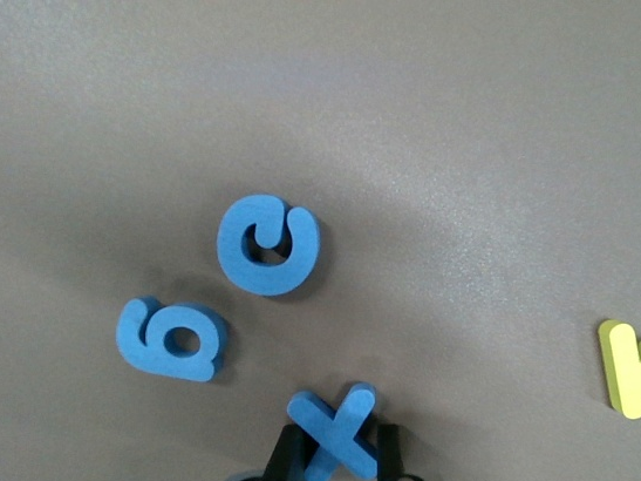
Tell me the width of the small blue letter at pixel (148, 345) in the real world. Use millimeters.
23
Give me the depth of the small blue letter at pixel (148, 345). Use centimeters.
14.3
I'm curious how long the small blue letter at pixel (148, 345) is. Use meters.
0.034
